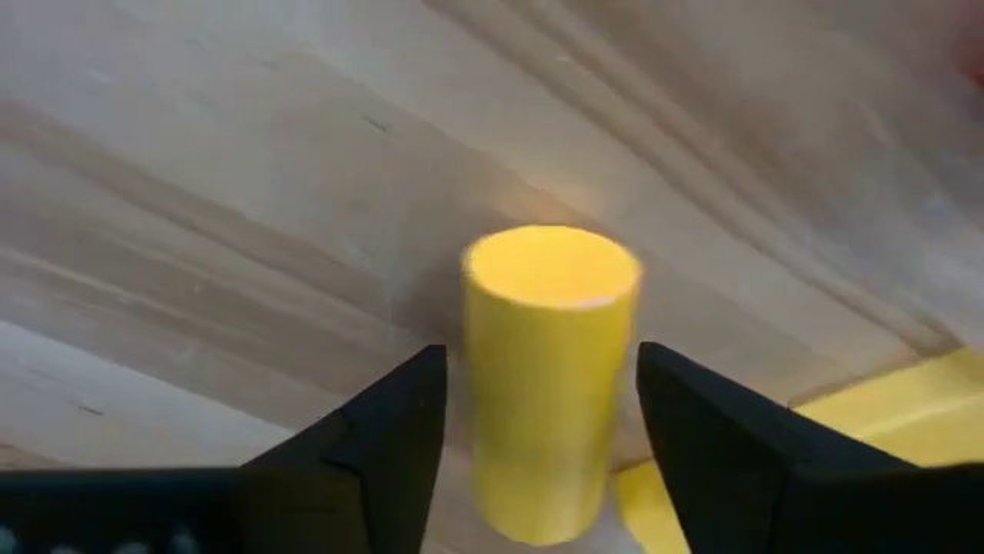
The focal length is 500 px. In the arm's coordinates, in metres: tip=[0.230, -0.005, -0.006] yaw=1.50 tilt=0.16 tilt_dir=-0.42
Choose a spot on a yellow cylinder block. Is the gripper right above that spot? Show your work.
Yellow cylinder block: at (549, 370)
Going straight down, the gripper lands at: (550, 363)
Error right in the image: about -0.001 m
Error up in the image: about 0.012 m
Image right, in the arm's axes = (cos(yaw), sin(yaw)) = (cos(1.50), sin(1.50)) = (0.071, 0.997)
Image up, in the arm's axes = (-sin(yaw), cos(yaw)) = (-0.997, 0.071)
Move = error right * image right + error up * image up = -0.001 * (0.071, 0.997) + 0.012 * (-0.997, 0.071) = (-0.012, 0.000) m
Target = tip + move = (0.230, -0.005) + (-0.012, 0.000) = (0.218, -0.005) m
Length of the move = sqrt((-0.012)^2 + 0.000^2) = 0.012 m
Lined up (within 0.02 m)? 0.012 < 0.02, so yes
